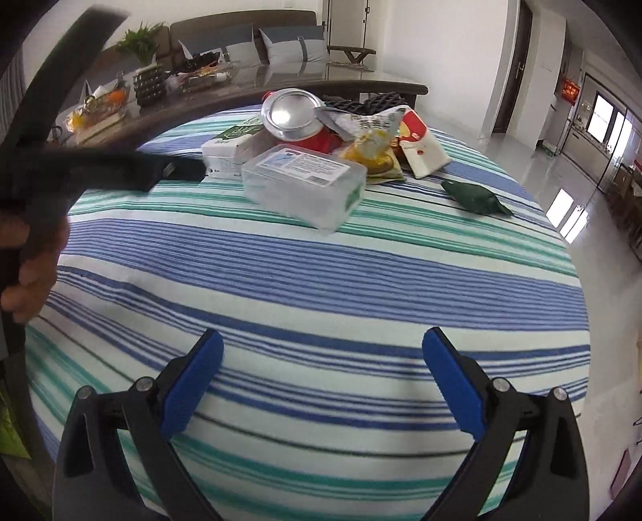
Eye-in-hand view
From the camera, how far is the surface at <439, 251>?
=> 17.3 cm
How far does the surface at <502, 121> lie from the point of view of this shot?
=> 205.9 cm
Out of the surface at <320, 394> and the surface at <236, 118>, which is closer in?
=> The surface at <320, 394>
